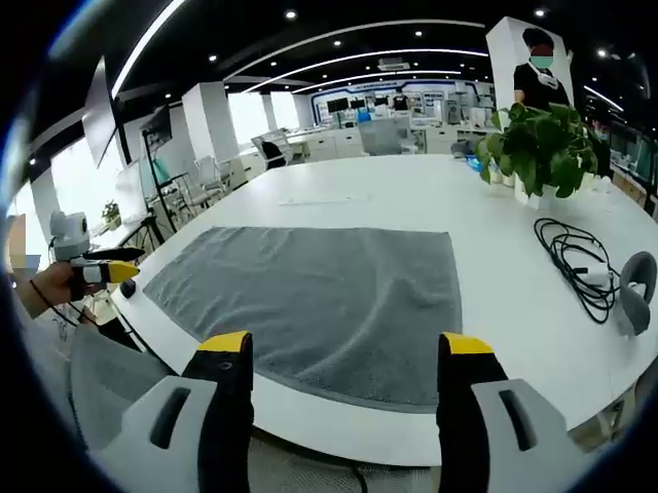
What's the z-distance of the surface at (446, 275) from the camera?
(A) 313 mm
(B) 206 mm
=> A
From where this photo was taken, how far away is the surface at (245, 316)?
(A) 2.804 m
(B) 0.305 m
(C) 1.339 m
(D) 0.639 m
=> B
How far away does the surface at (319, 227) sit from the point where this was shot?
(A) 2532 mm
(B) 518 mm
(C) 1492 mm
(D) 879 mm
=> B
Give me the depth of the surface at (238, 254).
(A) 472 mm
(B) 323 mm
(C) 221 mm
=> A
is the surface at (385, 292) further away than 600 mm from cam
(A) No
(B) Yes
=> A
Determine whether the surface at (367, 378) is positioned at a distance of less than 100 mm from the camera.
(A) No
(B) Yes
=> A
